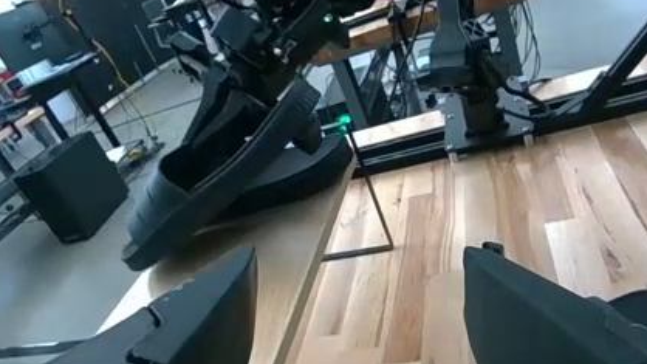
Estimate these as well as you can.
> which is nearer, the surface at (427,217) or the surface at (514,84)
surface at (427,217)
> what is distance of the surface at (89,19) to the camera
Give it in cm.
449.6
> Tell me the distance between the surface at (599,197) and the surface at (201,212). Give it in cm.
45.2
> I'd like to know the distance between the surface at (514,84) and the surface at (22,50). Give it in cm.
429.5
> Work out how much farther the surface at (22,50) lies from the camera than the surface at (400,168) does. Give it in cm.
316.4
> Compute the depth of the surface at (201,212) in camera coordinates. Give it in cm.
46.5
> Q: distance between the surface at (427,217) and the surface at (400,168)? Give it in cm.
16.5
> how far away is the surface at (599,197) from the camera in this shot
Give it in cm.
58.4
